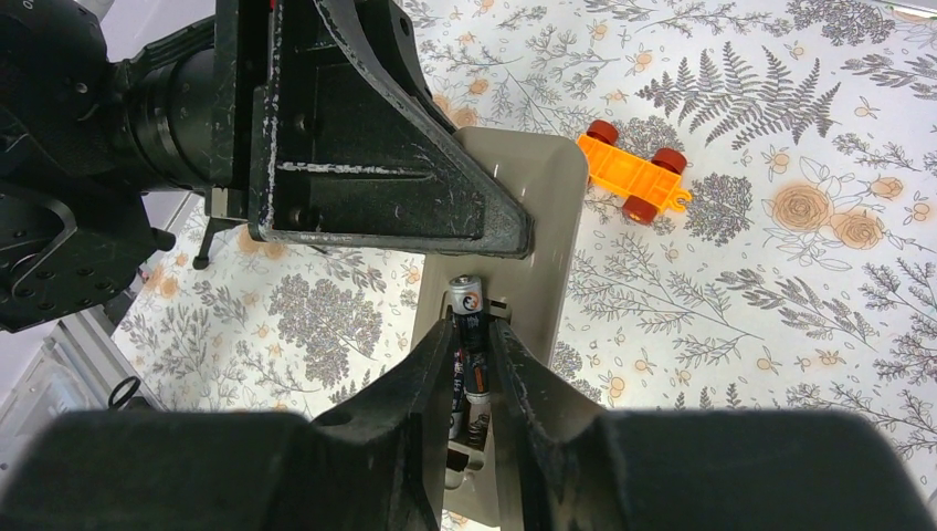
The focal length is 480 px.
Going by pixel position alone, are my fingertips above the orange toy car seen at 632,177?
No.
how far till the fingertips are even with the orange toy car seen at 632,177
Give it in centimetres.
23.9 centimetres.
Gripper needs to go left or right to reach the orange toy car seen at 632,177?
Pretty sure it's right.
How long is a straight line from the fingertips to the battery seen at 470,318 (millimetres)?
Estimated at 7 millimetres.
